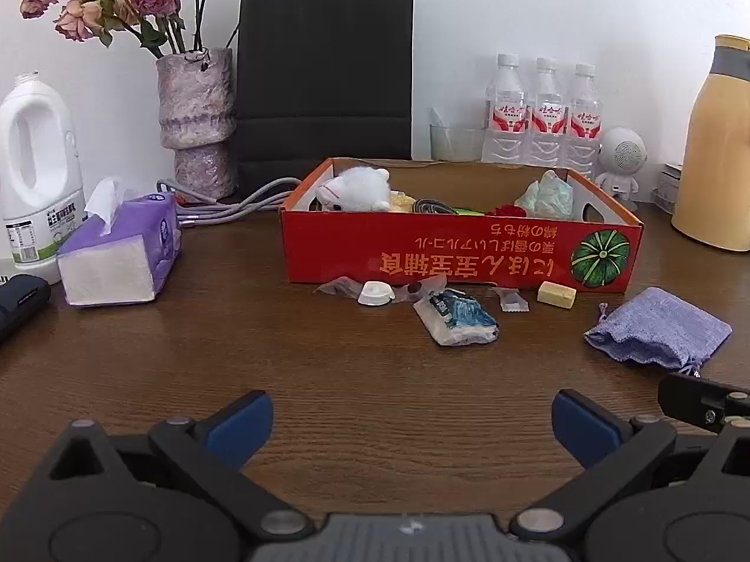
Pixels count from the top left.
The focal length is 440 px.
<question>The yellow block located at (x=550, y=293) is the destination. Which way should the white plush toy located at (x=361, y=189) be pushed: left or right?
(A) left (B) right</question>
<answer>(B) right</answer>
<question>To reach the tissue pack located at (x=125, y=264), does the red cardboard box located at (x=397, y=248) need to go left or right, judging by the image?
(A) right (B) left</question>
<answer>(B) left</answer>
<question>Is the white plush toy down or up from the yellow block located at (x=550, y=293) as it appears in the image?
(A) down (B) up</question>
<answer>(B) up</answer>
